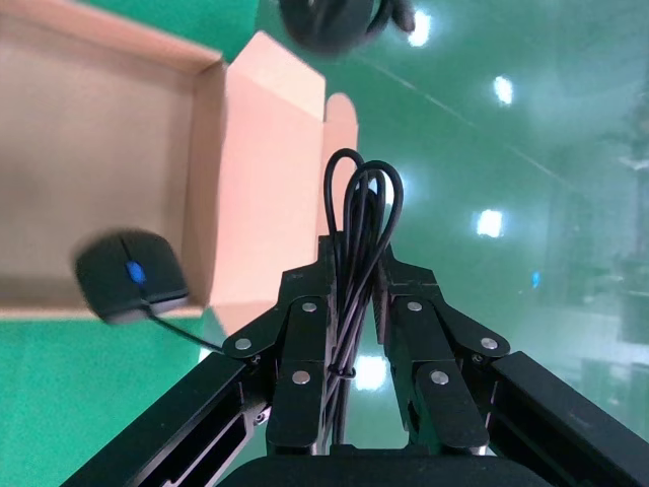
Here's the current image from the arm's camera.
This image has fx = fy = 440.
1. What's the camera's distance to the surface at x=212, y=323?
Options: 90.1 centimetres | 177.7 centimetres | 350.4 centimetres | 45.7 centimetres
45.7 centimetres
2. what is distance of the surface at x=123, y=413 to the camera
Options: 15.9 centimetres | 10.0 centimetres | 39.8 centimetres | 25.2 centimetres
39.8 centimetres
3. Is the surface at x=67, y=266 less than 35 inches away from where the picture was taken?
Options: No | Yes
Yes
